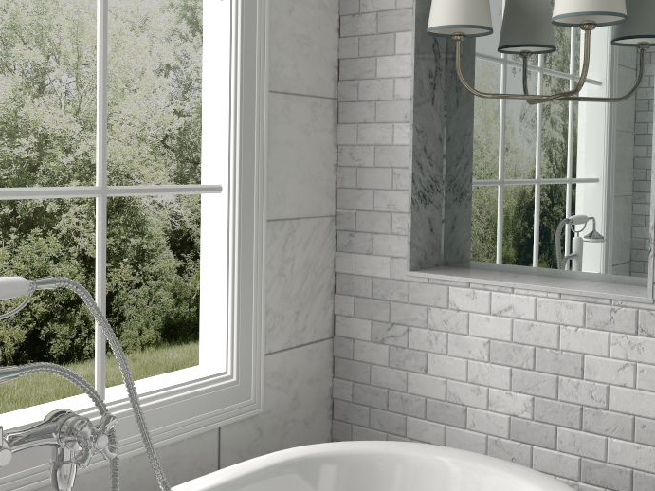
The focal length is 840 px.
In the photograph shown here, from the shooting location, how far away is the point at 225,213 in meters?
2.28

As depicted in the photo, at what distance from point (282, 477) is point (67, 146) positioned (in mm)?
6320

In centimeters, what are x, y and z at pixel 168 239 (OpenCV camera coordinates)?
(-167, -7, 882)

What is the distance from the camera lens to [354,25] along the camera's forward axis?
255 cm

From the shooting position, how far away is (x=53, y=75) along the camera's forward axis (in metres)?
7.57

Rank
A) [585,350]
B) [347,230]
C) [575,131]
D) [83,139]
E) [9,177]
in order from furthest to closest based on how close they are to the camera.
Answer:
[83,139], [9,177], [347,230], [575,131], [585,350]

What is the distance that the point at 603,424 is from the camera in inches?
85.2

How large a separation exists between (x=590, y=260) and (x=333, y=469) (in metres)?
0.91

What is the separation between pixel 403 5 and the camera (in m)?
2.43

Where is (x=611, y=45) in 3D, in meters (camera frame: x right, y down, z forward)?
(0.77, -0.54, 2.25)

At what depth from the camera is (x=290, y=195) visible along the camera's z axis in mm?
2462

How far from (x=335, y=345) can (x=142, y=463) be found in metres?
0.78

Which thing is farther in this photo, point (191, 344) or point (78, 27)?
point (191, 344)

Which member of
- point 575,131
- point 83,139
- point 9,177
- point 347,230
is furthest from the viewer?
point 83,139

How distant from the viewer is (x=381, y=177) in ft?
8.29

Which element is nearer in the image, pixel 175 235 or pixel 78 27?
pixel 78 27

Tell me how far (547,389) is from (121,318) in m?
6.72

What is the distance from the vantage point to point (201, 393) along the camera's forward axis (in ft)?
7.33

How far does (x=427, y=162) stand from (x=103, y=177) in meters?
1.00

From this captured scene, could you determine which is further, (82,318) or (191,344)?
(191,344)

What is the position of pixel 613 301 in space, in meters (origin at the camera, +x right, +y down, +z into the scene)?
(0.72, 0.14, 2.12)

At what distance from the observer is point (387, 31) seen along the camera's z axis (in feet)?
8.13

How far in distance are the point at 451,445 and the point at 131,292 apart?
648 centimetres
